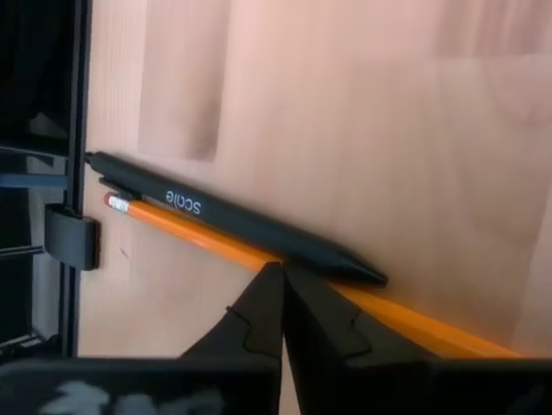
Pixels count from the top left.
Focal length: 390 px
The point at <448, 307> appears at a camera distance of 3.8 inches.
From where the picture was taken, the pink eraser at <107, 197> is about 6.5 inches away.
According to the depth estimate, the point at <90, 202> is 7.5 inches from the camera.
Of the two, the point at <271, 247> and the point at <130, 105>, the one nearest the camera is the point at <271, 247>.
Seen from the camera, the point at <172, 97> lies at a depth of 6.0 inches.
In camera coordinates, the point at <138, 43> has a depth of 6.4 inches.
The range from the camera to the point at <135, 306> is 6.9 inches.
